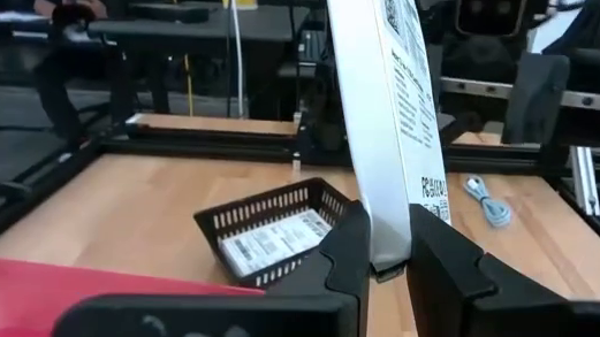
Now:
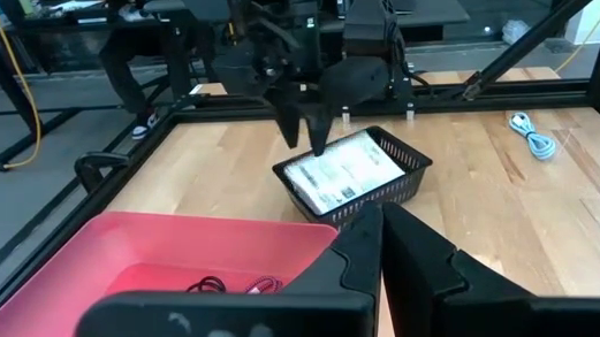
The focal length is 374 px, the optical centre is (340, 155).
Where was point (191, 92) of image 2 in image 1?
[128, 121]
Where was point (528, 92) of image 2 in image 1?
[481, 156]
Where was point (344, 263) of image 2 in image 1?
on the gripper
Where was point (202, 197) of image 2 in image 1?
[115, 243]
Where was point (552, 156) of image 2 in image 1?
[507, 225]
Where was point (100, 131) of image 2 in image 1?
[18, 154]
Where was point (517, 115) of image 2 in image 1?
[472, 178]
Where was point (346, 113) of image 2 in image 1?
[296, 160]
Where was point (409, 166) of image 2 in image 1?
hidden
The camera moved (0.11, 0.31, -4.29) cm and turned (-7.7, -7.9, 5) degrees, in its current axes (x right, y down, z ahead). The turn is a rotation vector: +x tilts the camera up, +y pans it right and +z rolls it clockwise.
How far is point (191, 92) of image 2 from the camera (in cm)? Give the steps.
Match in image 1: (128, 121)
Lens distortion: small
With the camera's turn undone = (128, 121) rotated by (7.7, 7.9, -5) degrees = (184, 89)
Disparity in x = 184 - 191 = -7 px, too small to triangulate
Estimated depth: about 74.6 cm
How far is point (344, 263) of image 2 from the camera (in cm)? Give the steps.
Match in image 1: it moves with the camera, so can't triangulate
Estimated depth: about 6.8 cm
